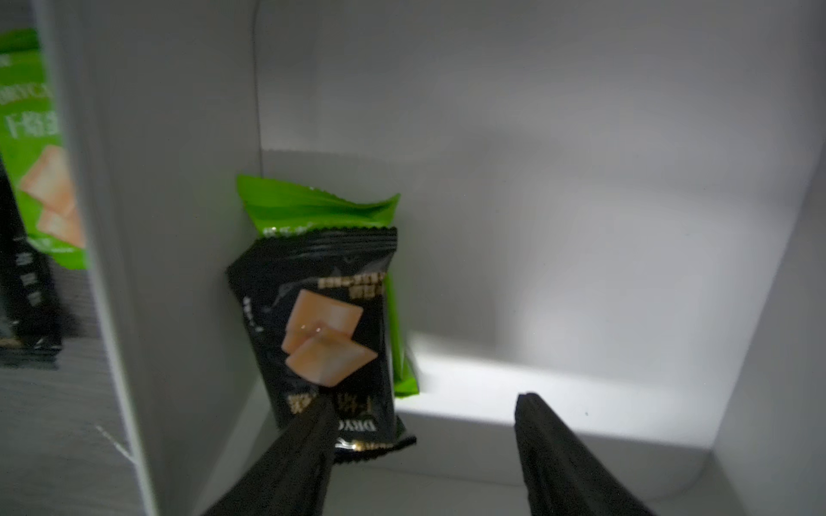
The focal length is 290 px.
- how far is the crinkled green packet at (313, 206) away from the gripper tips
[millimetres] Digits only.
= 73
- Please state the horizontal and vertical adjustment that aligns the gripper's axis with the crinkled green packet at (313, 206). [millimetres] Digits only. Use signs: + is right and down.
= -34, -58
